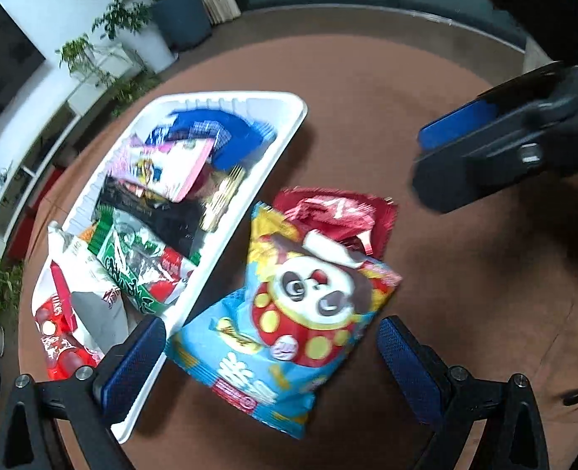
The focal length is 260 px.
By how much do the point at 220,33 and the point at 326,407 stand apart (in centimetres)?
249.9

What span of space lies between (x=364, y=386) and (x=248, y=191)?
11.9 centimetres

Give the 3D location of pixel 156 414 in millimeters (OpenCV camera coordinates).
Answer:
(-85, 117, 121)

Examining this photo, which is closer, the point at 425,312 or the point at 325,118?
the point at 425,312

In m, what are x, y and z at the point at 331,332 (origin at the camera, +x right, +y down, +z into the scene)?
(0.019, 0.041, 0.105)

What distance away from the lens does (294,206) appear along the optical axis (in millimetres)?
147

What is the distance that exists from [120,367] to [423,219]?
0.559 feet

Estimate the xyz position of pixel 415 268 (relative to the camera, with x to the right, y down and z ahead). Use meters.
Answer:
(0.073, 0.018, 0.135)

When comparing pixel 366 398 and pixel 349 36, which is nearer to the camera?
pixel 366 398

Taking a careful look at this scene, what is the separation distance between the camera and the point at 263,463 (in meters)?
0.101

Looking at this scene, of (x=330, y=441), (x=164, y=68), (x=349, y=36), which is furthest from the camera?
(x=164, y=68)

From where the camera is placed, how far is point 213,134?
0.162m

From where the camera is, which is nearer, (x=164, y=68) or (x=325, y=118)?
(x=325, y=118)

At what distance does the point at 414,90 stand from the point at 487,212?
13.4cm

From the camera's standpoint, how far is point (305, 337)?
103 millimetres

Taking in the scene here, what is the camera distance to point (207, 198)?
0.518ft

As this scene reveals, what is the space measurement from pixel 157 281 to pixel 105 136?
11.97 inches

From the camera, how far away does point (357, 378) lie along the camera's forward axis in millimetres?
114

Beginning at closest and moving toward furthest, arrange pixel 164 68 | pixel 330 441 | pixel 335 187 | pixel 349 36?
1. pixel 330 441
2. pixel 335 187
3. pixel 349 36
4. pixel 164 68

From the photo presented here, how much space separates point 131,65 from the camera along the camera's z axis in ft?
4.927

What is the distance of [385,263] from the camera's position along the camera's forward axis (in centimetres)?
14.0

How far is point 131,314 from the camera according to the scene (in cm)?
13.6

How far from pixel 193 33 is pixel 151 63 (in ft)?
1.524
